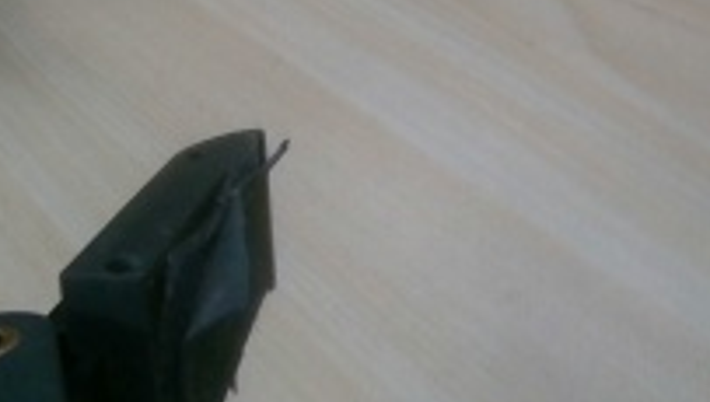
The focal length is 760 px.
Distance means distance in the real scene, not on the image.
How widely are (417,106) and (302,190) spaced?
1.55 inches

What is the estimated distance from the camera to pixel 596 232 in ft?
0.572

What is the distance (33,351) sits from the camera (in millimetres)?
69

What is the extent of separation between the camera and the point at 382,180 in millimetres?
202

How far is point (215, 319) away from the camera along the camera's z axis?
8.2 centimetres

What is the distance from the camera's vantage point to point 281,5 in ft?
0.831

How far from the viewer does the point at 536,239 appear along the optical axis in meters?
0.179

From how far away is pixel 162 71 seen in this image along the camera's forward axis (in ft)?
0.830

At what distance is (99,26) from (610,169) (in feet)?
0.616

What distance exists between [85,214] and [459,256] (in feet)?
0.365

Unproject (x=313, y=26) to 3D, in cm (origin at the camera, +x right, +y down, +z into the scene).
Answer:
(-1.3, -5.6, 24.3)

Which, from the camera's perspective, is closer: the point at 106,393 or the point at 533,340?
the point at 106,393

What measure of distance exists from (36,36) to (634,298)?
22.8cm

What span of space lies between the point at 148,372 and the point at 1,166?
0.666ft

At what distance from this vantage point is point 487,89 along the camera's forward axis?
8.15 inches

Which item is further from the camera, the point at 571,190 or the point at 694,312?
the point at 571,190

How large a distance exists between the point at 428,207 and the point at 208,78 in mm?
92

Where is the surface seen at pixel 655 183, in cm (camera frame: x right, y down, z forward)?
(7.2, -0.4, 17.6)

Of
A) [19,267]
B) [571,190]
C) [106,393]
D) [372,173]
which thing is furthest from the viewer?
[19,267]

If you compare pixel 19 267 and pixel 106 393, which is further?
pixel 19 267

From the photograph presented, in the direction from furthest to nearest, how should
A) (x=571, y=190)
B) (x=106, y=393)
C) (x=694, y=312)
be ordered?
(x=571, y=190), (x=694, y=312), (x=106, y=393)

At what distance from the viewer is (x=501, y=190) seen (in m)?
0.189

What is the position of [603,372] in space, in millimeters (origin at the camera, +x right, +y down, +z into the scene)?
(52, 36, 158)
